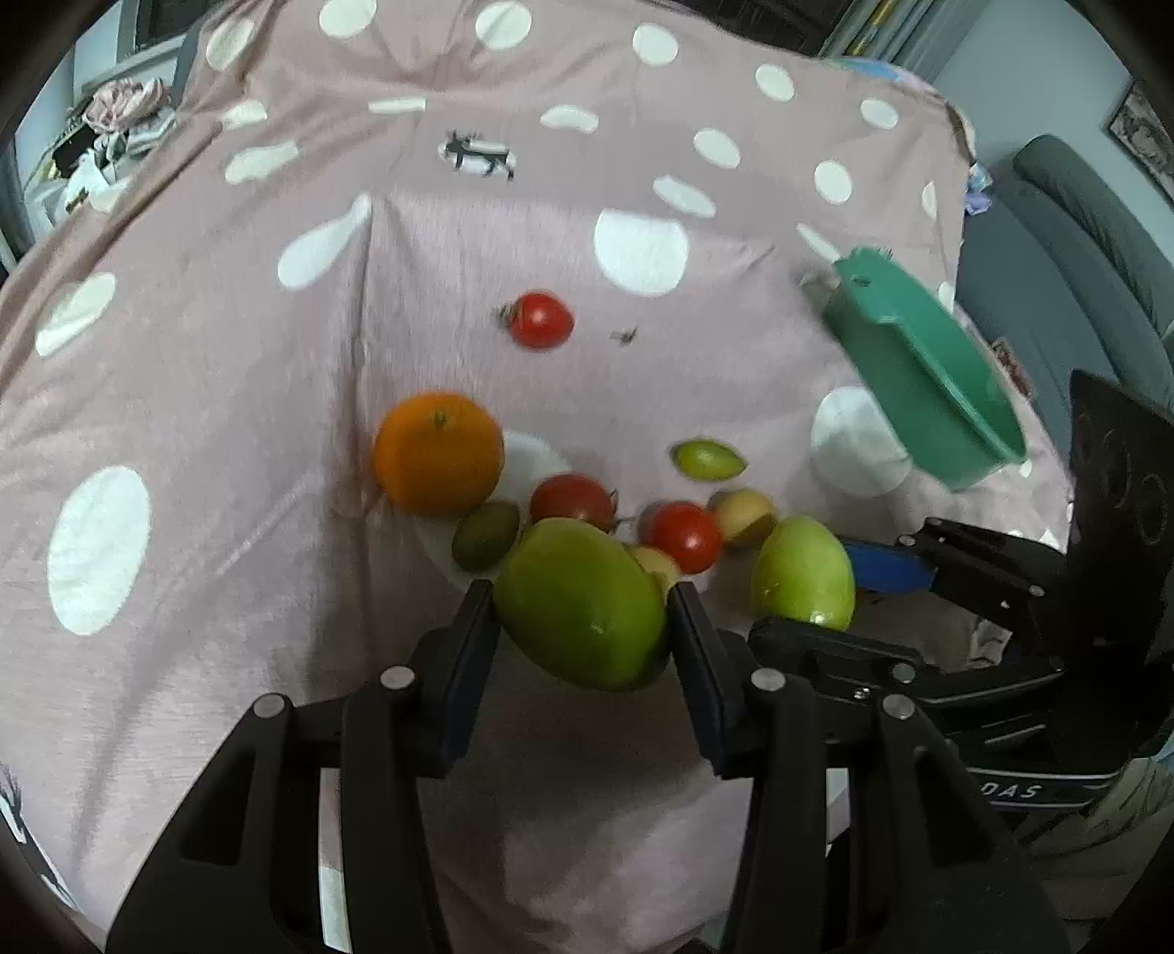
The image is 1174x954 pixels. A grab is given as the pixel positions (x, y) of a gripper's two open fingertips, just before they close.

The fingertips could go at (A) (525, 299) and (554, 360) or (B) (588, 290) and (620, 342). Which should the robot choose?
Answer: A

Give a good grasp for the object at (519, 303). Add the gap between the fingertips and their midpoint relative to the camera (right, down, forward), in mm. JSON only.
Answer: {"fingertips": [[517, 292], [555, 370]], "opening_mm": 54, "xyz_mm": [-26, -72, 203]}

